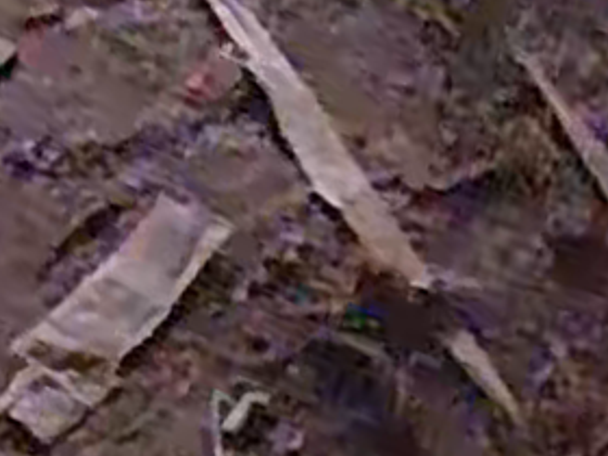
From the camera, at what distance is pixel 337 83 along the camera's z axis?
896 mm

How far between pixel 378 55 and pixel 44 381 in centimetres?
26.0

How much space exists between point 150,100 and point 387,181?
0.451 ft

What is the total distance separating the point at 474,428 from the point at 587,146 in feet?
0.58

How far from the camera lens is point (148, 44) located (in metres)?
0.93

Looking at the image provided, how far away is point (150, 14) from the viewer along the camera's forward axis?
0.94 m

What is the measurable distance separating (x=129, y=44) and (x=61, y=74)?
1.63 inches

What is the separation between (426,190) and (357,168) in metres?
0.04

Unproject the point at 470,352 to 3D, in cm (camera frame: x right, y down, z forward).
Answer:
(7.6, 5.7, 77.4)

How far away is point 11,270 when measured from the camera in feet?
2.69

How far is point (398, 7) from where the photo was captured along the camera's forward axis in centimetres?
93.4

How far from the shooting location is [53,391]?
778 millimetres

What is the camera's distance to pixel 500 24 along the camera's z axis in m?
0.91

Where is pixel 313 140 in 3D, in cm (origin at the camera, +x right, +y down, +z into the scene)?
(0.5, -4.5, 87.2)

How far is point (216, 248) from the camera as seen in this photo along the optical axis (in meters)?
0.83

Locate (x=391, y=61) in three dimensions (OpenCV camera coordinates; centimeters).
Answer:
(4.7, -8.8, 90.8)

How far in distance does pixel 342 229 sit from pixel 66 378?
0.504ft

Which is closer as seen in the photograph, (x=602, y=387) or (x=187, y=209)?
(x=602, y=387)

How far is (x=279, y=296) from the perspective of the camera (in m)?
0.81
